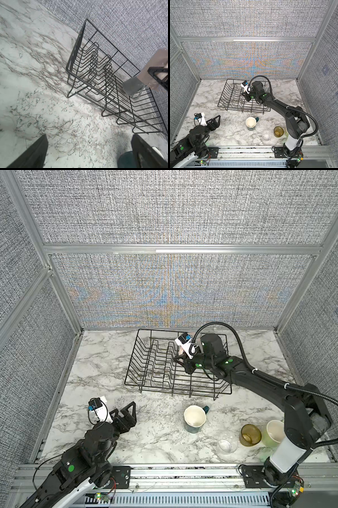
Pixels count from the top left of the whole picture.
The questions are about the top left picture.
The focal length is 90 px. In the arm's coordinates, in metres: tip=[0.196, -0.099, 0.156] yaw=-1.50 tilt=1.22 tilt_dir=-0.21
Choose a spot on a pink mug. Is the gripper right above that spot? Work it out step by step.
Pink mug: pixel (154, 61)
Where the gripper would land: (41, 153)
Offset right in the image: about 0.227 m
Offset up in the image: about 0.233 m
Image right, in the arm's axes = (cos(yaw), sin(yaw)) = (cos(-1.50), sin(-1.50)) = (0.071, -0.997)
Image up, in the arm's axes = (-sin(yaw), cos(yaw)) = (0.997, 0.071)
Move = offset right * image right + offset up * image up = 0.227 * (0.071, -0.997) + 0.233 * (0.997, 0.071) = (0.248, -0.210) m
Target = tip + move = (0.196, -0.099) + (0.248, -0.210) = (0.444, -0.309) m
Distance to move = sqrt(0.248^2 + (-0.210)^2) = 0.325 m
Lined up (within 0.02 m)? 0.325 >= 0.02, so no
